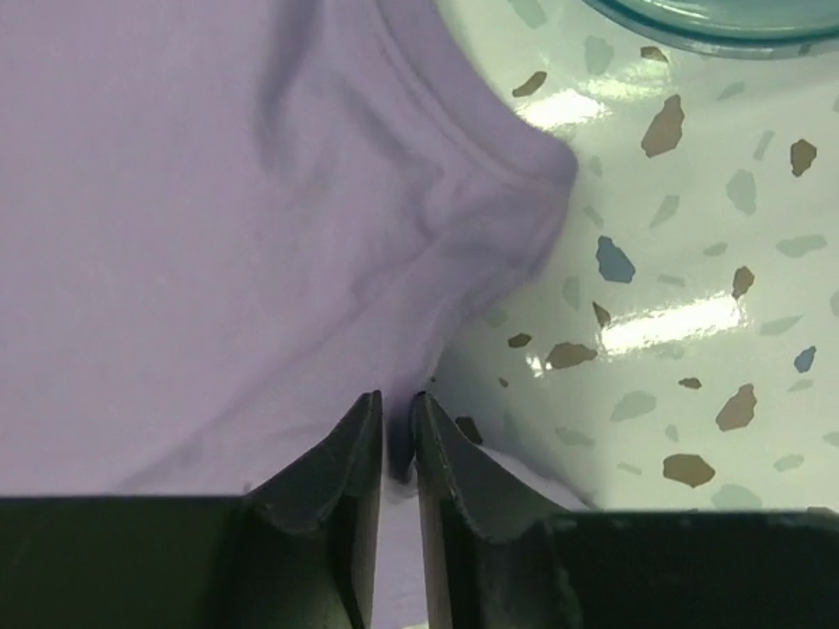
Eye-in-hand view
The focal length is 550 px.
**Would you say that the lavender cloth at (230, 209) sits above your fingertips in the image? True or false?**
true

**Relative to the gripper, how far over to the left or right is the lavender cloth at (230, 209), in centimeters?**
left by 7.7

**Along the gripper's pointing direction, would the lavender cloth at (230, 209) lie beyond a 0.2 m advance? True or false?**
false

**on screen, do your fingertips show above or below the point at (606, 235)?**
below

